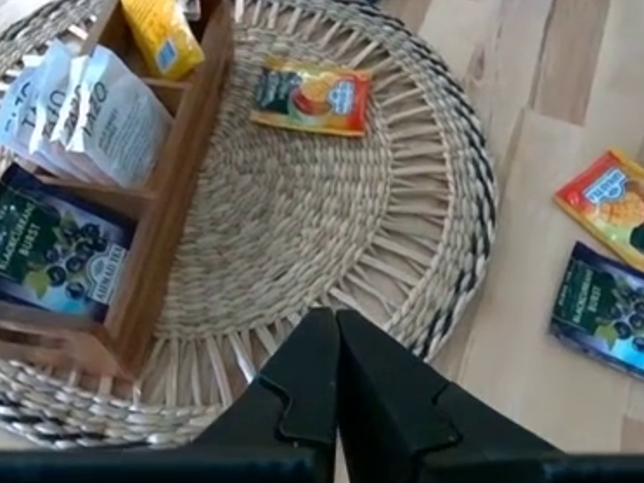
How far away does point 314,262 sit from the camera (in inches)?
12.82

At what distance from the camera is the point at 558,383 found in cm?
30.0

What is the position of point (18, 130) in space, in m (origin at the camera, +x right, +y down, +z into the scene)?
(-0.153, -0.056, 0.273)

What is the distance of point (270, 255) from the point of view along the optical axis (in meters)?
0.327

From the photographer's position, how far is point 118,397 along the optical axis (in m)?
0.279

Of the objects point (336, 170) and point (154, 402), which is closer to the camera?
point (154, 402)

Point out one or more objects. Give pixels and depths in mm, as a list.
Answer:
- wooden tray (173,144): 307 mm
- round wicker basket (251,255): 326 mm
- black tea sachet (38,238): 265 mm
- orange sachet (310,96): 383 mm

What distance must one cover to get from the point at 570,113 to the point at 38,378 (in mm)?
378

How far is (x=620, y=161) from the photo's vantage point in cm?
37.5

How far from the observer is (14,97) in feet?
0.924

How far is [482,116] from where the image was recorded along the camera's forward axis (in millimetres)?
397

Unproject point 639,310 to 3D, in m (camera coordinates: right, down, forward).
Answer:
(0.177, 0.039, 0.322)

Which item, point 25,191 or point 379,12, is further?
point 379,12

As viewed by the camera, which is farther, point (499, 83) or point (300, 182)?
point (499, 83)

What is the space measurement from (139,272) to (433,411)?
0.743 feet

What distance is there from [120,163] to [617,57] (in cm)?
37.3

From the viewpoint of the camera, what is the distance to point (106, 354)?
0.260 m

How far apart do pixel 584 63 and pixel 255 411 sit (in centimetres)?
44.5
